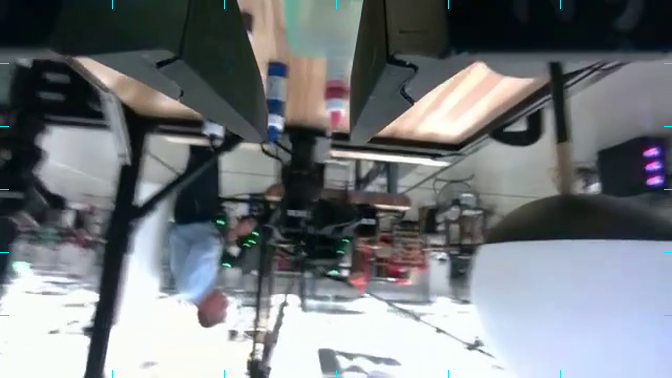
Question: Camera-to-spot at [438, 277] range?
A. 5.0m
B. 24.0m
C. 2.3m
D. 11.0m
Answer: A.

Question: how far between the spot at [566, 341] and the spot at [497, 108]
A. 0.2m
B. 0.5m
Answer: B.

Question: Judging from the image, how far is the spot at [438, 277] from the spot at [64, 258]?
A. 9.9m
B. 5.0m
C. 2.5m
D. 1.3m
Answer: B.

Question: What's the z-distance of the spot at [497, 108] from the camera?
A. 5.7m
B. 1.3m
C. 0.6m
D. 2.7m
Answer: C.

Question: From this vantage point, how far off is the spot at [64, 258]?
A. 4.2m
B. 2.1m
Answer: A.

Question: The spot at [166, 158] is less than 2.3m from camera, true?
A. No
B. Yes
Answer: A.

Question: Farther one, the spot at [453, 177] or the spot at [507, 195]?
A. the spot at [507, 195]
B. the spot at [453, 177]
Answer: A.

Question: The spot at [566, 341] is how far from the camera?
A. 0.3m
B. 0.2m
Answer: A.

